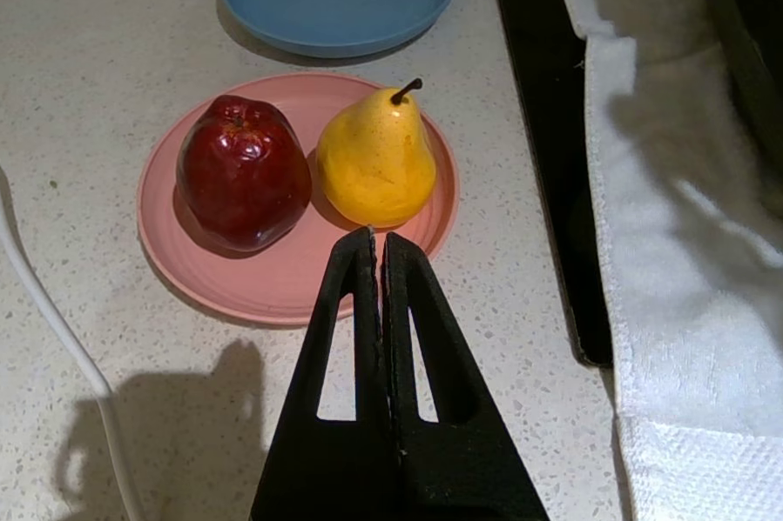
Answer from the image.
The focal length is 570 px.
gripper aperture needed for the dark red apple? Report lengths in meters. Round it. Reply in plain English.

The estimated width of the dark red apple is 0.07 m.

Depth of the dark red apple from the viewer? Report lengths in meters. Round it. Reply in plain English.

The camera is separated from the dark red apple by 0.28 m.

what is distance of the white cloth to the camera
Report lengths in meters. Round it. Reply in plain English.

The estimated depth of the white cloth from the camera is 0.31 m.

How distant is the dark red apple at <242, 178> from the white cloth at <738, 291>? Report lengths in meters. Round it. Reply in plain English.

Taking depth into account, the white cloth at <738, 291> and the dark red apple at <242, 178> are 0.27 m apart.

